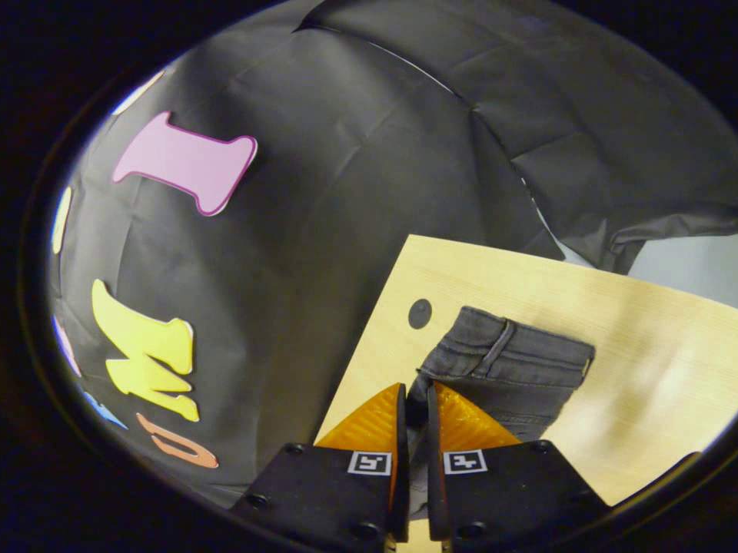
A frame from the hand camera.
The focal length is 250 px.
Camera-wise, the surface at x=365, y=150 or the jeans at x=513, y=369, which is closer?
the jeans at x=513, y=369

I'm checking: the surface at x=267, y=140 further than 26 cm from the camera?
yes

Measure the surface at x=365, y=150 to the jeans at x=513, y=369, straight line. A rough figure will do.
51 cm

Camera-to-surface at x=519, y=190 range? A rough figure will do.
64 cm

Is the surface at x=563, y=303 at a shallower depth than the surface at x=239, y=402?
yes

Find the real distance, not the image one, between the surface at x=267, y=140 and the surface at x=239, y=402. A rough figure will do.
62 cm

